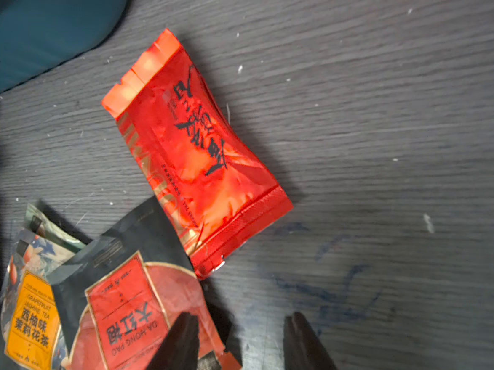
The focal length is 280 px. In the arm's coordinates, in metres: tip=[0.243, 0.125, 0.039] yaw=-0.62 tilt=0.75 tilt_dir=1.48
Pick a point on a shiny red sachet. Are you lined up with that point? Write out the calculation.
Shiny red sachet: at (196, 154)
Going straight down, the gripper lands at: (249, 324)
Gap right in the picture ≈ -0.031 m
Gap up in the picture ≈ 0.059 m
Picture right, in the arm's axes = (cos(yaw), sin(yaw)) = (cos(-0.62), sin(-0.62)) = (0.814, -0.581)
Picture up, in the arm's axes = (-sin(yaw), cos(yaw)) = (0.581, 0.814)
Move = gap right * picture right + gap up * picture up = -0.031 * (0.814, -0.581) + 0.059 * (0.581, 0.814) = (0.009, 0.066) m
Target = tip + move = (0.243, 0.125) + (0.009, 0.066) = (0.252, 0.191) m
Length of the move = sqrt(0.009^2 + 0.066^2) = 0.067 m
Lined up (within 0.02 m)? 0.067 >= 0.02, so no
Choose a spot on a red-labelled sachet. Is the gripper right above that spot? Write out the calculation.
Red-labelled sachet: at (126, 311)
Going straight down, the gripper lands at: (249, 324)
Gap right in the picture ≈ -0.067 m
Gap up in the picture ≈ -0.007 m, ignoring height (the point only appears above the landing spot because of the viewpoint)
Picture right, in the arm's axes = (cos(yaw), sin(yaw)) = (cos(-0.62), sin(-0.62)) = (0.814, -0.581)
Picture up, in the arm's axes = (-sin(yaw), cos(yaw)) = (0.581, 0.814)
Move = gap right * picture right + gap up * picture up = -0.067 * (0.814, -0.581) + (-0.007) * (0.581, 0.814) = (-0.059, 0.033) m
Target = tip + move = (0.243, 0.125) + (-0.059, 0.033) = (0.184, 0.158) m
Length of the move = sqrt((-0.059)^2 + 0.033^2) = 0.068 m
Lined up (within 0.02 m)? 0.068 >= 0.02, so no
